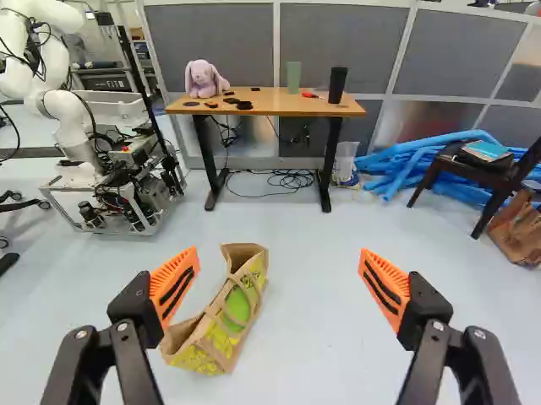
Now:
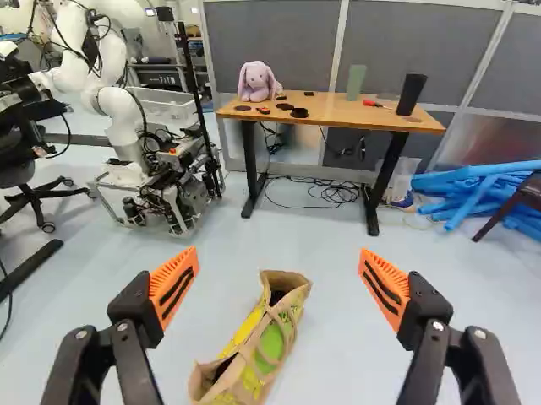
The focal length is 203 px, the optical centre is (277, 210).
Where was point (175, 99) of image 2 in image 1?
[123, 99]
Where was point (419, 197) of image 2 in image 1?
[364, 176]
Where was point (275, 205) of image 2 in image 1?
[237, 196]
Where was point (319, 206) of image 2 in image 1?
[279, 193]
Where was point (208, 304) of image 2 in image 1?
hidden
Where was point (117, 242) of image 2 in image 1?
[77, 249]
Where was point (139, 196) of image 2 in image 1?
[94, 195]
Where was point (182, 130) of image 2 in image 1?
[134, 130]
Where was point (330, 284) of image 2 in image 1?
[291, 257]
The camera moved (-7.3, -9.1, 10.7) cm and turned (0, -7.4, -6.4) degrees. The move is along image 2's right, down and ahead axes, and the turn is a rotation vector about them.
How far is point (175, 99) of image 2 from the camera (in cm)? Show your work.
Match in image 1: (123, 99)
Lens distortion: small
With the camera's turn undone = (123, 99) rotated by (0, 7.4, 6.4) degrees = (173, 94)
Parallax in y = 94 − 99 = -5 px, too small to triangulate
Depth by eye ≈ 103.2 cm
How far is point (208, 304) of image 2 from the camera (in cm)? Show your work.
Match in image 1: hidden, so can't triangulate
Depth by eye ≈ 94.4 cm
